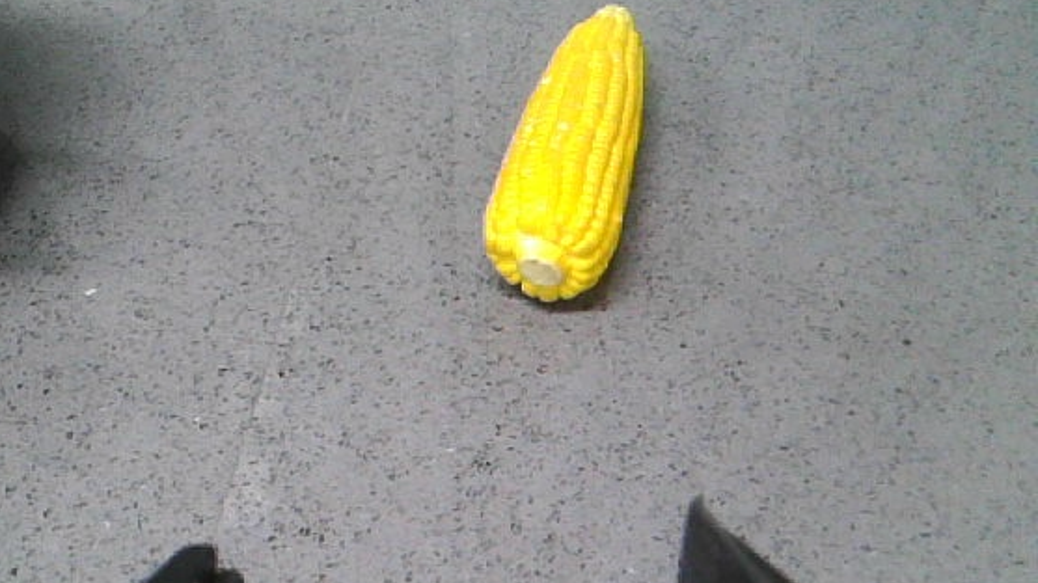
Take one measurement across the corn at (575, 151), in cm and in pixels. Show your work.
Real size ≈ 4.9 cm
Endpoints: (517, 131), (633, 172)
Apparent size = √((633 - 517)² + (172 - 131)²) = 123 px
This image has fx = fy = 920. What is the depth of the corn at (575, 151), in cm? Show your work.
Depth = focal length × real size / apparent size = 920 × 4.9 / 123 = 36.7 cm
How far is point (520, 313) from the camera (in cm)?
36.1
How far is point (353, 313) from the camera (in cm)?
36.2
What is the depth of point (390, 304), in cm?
36.5
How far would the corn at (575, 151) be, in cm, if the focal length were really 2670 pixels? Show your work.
Depth = focal length × real size / apparent size = 2670 × 4.9 / 123 = 106.4 cm
